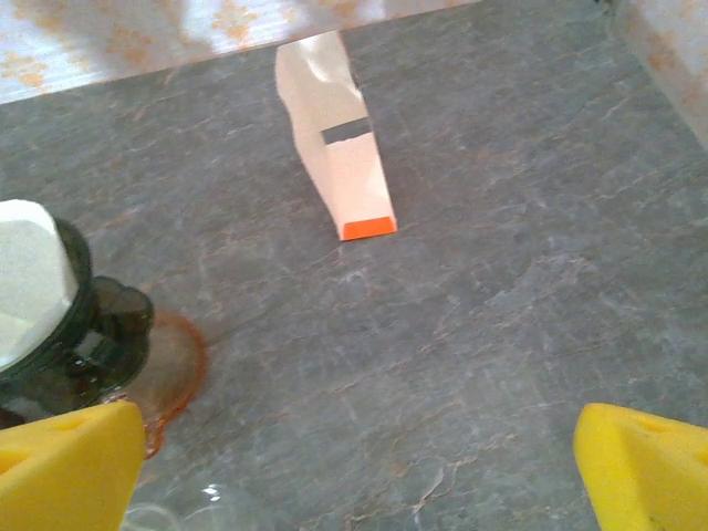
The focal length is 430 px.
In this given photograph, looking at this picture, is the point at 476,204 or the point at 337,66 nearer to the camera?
the point at 337,66

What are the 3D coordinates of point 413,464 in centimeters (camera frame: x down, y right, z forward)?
(14.7, 4.0, 31.3)

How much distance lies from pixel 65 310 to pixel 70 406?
92 millimetres

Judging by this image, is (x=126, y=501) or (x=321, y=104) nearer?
(x=126, y=501)

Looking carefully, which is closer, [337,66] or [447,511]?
[447,511]

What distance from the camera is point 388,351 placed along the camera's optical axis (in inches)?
14.02

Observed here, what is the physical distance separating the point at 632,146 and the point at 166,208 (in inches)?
19.00

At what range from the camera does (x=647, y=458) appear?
2.83 inches

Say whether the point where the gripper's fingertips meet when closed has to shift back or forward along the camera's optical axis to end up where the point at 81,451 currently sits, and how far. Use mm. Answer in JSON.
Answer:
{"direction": "back", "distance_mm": 19}

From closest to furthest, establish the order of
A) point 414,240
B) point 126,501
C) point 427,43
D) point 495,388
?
point 126,501 → point 495,388 → point 414,240 → point 427,43

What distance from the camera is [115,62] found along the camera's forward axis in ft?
1.887

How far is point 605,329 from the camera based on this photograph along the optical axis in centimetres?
34.2

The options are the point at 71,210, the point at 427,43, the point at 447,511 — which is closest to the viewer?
the point at 447,511

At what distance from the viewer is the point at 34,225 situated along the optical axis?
236 mm

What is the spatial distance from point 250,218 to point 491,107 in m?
0.287

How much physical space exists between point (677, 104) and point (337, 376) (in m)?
0.441

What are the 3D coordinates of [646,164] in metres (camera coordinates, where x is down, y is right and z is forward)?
(-0.094, 0.277, 0.412)

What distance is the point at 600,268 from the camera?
0.368 metres

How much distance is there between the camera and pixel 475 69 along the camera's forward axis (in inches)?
19.94

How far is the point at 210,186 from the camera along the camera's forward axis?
0.470 meters

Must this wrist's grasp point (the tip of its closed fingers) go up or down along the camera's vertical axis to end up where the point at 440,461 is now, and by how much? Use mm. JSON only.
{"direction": "down", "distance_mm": 110}

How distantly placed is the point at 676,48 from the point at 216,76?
0.560 meters

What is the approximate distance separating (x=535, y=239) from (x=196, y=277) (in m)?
0.319

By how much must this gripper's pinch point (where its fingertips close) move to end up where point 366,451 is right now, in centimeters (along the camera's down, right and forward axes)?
(10.7, 0.6, 22.8)

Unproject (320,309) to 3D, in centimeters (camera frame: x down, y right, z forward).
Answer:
(4.2, -3.4, 38.3)

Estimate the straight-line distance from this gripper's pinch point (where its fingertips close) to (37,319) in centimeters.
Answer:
19.3

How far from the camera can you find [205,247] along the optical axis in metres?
0.432
